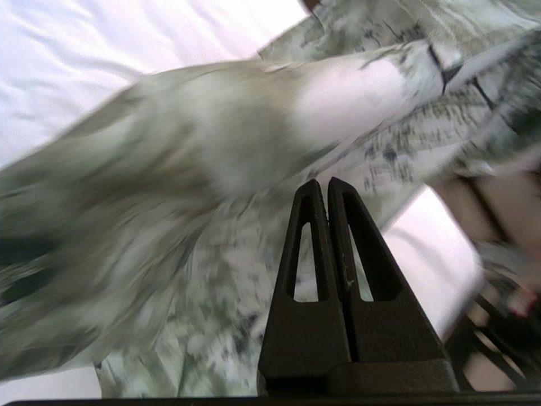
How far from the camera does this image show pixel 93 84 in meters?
0.462

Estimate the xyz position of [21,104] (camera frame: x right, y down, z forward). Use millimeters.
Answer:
(-281, -111, 431)

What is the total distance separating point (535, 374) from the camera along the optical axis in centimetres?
48.3

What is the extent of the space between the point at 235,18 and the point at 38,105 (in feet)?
0.986

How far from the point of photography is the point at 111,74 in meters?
0.477

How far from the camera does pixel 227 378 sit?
0.396 m

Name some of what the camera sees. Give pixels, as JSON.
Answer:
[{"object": "blurred shirt", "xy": [185, 140]}]

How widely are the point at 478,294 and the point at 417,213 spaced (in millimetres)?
163

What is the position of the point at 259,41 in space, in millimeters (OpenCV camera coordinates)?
(-16, -244, 558)

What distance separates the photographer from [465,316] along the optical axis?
0.549 metres

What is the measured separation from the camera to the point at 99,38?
1.584 feet

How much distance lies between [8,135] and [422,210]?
587mm

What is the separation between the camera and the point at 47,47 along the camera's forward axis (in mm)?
456

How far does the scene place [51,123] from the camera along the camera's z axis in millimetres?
426

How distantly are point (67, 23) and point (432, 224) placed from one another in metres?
0.604
